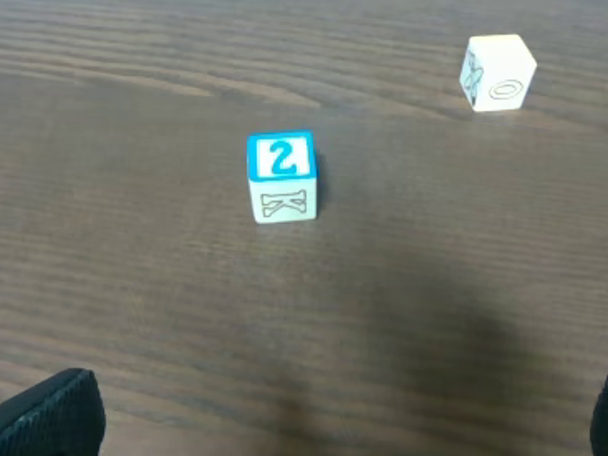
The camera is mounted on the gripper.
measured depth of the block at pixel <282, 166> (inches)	9
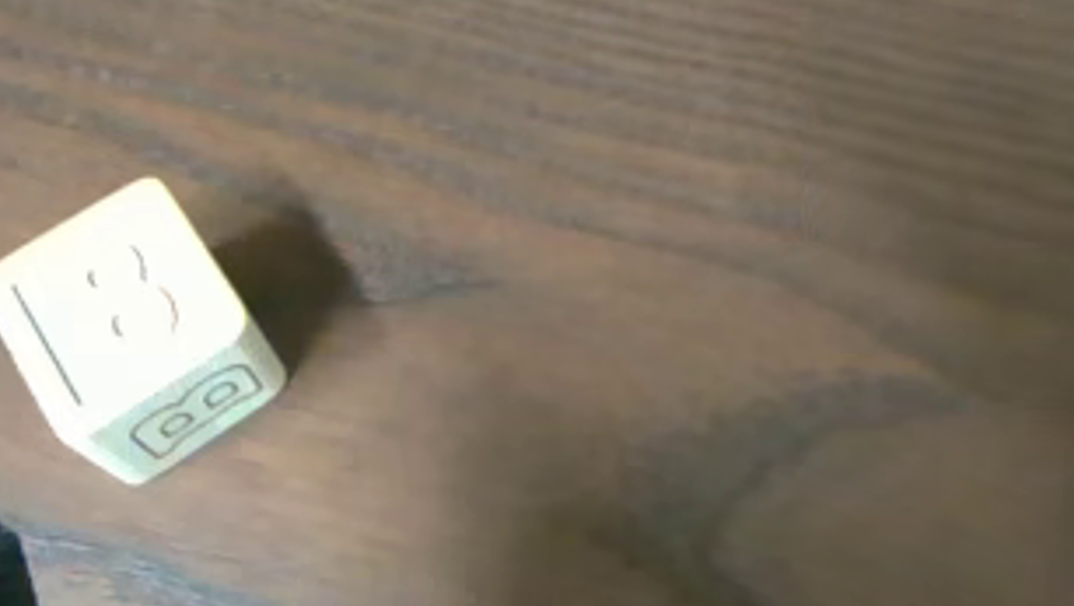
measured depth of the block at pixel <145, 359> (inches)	6
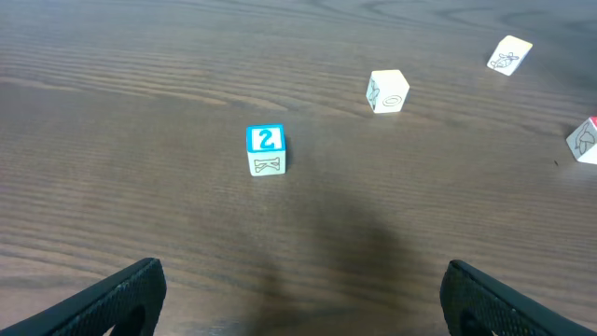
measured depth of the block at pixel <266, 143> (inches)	9
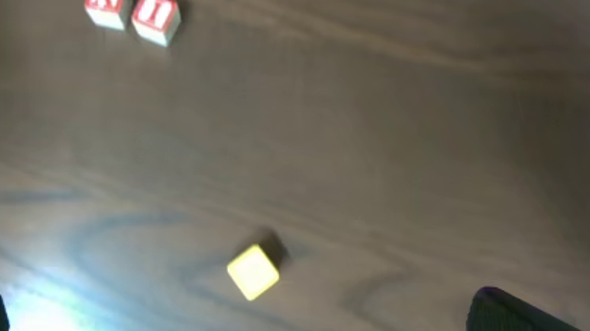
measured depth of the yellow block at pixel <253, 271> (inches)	14
